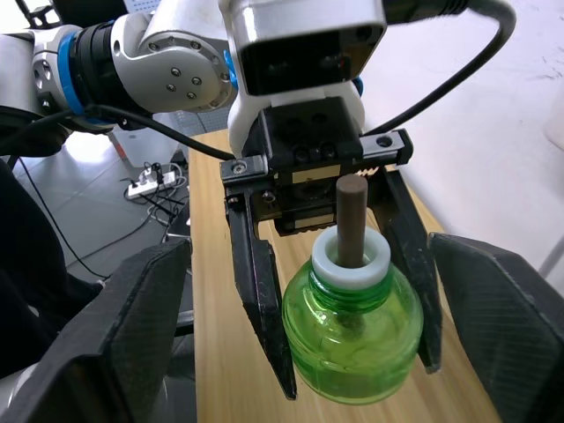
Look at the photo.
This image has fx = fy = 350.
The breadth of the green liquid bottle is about 1.6 in.
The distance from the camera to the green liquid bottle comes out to 3.8 in.
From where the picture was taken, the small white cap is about 3.4 in away.
